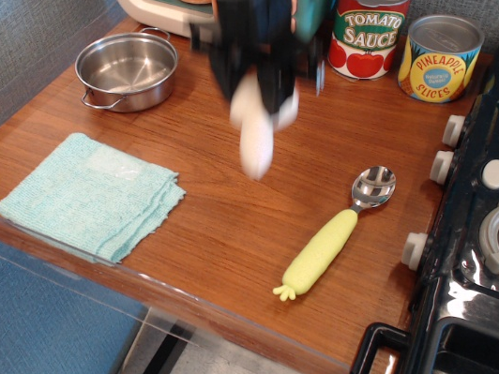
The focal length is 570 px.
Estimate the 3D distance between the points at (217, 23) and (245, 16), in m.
0.051
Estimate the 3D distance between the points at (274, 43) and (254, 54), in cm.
1.6
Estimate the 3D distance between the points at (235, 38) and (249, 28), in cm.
1.5
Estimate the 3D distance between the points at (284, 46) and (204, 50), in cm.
6.6
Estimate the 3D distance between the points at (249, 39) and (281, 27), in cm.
3.2
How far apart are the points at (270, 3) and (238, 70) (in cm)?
5.6
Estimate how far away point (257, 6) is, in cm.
33.4
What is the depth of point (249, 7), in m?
0.331
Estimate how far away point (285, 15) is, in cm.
36.9
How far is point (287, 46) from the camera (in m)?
0.358
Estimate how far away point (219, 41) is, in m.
0.372
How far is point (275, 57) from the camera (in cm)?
35.3
